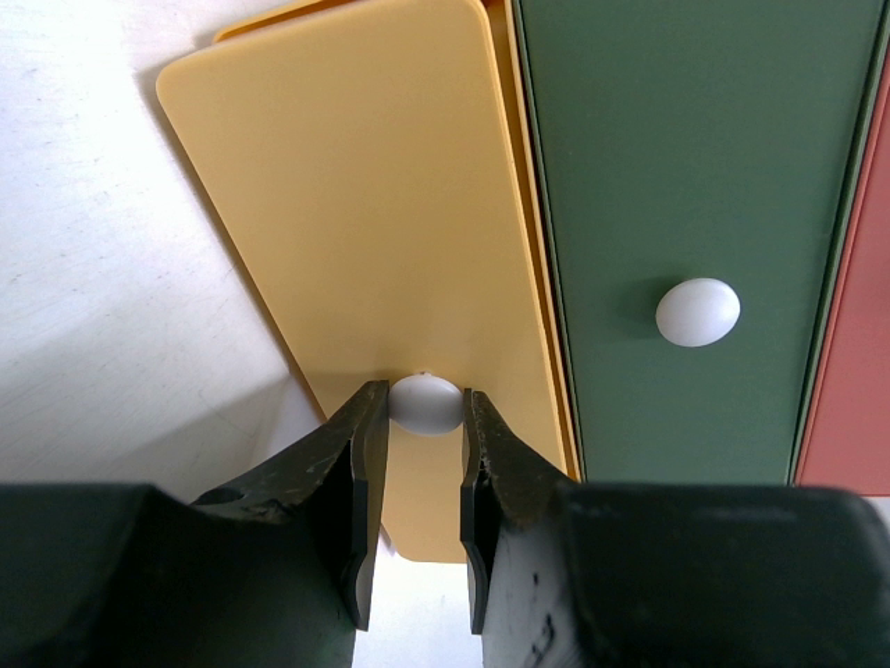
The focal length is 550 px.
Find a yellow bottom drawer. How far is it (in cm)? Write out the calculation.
Pixel: (349, 209)
Endpoints: (255, 280), (525, 217)
Span in the image = √((525 − 255)² + (280 − 217)²) = 277 px
Physical span ≈ 6.6 cm
Depth = focal length × physical span ÷ span in the image = 550 × 6.6 ÷ 277 = 13.1 cm
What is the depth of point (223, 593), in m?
0.045
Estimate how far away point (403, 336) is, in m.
0.140
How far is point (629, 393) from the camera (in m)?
0.182
